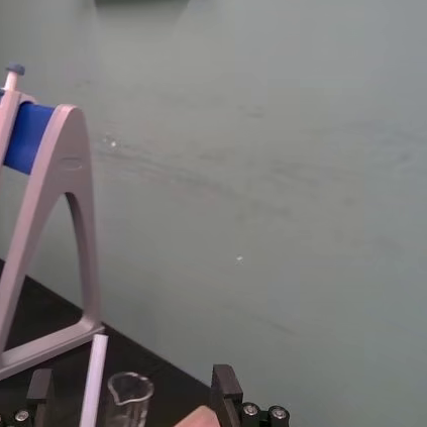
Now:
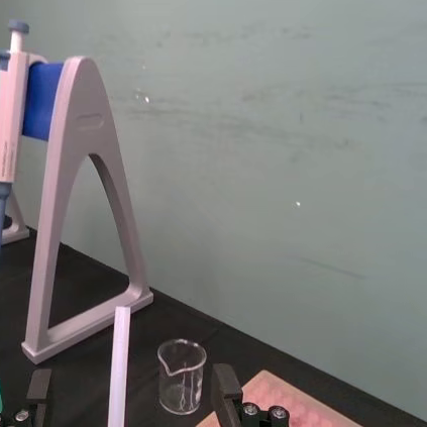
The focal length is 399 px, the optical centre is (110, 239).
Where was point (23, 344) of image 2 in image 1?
out of view
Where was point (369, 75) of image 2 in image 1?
[307, 156]
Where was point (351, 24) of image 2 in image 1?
[295, 112]
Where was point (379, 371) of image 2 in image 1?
[296, 417]
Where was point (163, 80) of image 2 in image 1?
[130, 129]
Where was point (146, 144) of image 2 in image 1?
[108, 185]
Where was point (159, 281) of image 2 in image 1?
[105, 315]
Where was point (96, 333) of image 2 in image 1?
[47, 360]
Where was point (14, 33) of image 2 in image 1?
[11, 73]
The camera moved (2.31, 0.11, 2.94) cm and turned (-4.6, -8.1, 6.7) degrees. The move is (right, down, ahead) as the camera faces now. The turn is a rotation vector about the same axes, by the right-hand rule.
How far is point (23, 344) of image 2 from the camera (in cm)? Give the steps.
In image 1: out of view, so can't triangulate
Depth ≈ 39.9 cm
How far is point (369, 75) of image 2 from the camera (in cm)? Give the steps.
In image 1: (307, 156)
Lens distortion: too large to triangulate
Depth ≈ 48.3 cm
